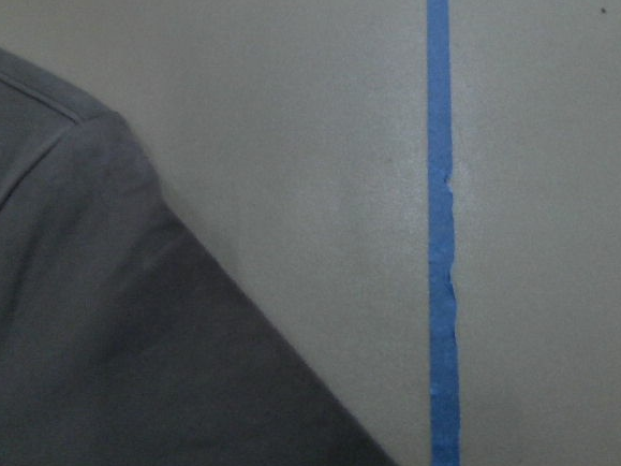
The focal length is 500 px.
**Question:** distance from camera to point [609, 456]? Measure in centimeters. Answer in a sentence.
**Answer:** The camera sees point [609, 456] at a depth of 16.3 cm.

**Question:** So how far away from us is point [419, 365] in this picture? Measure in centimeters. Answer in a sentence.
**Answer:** Looking through the camera, point [419, 365] is about 17.8 cm away.

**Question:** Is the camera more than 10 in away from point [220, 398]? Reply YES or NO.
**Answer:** NO

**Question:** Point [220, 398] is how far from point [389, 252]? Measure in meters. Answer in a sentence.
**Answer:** In the real scene, point [389, 252] and point [220, 398] are separated by 0.083 m, point to point.

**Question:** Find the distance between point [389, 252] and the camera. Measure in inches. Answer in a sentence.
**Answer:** Measured from the camera, point [389, 252] is 7.6 in away.

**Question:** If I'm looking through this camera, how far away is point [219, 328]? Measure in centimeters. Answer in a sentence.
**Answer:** Point [219, 328] sits 18.6 cm from the camera.

